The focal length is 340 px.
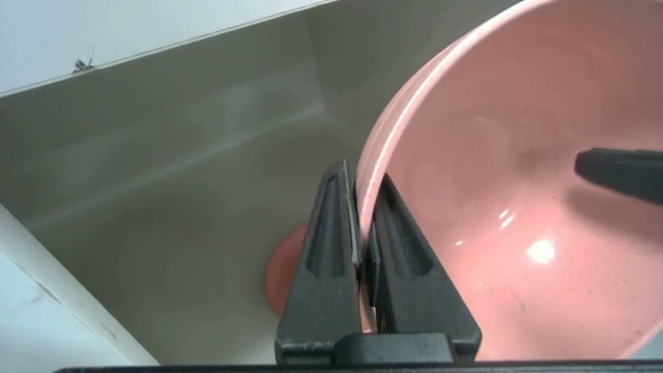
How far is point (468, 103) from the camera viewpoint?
0.462ft

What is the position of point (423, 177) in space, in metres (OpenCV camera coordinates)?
(0.042, -0.006, 0.151)

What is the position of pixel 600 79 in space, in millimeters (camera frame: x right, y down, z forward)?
(107, -44, 133)

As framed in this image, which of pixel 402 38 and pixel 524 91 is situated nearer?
pixel 524 91

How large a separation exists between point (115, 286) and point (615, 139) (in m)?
0.453

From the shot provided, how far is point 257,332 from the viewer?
1.093 ft

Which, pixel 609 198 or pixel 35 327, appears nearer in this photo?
pixel 35 327

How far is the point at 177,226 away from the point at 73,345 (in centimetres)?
35.1

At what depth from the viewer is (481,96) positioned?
140 millimetres

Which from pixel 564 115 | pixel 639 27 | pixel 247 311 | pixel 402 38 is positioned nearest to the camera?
pixel 639 27

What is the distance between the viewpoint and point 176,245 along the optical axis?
1.426ft

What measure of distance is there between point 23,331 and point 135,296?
286mm

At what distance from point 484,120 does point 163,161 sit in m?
0.541

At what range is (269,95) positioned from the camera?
2.242 ft

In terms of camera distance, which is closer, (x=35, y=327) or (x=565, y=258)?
(x=35, y=327)

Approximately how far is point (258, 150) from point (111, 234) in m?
0.257

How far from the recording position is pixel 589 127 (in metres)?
0.145

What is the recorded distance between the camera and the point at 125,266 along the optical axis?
16.06 inches

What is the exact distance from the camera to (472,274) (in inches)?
6.46

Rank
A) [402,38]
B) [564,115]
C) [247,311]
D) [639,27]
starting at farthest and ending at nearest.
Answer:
[402,38] → [247,311] → [564,115] → [639,27]

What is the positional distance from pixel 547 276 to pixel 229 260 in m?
0.337

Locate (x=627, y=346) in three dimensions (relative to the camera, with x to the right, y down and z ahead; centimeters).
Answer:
(12.0, 6.2, 13.6)

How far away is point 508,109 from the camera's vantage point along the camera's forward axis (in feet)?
0.484
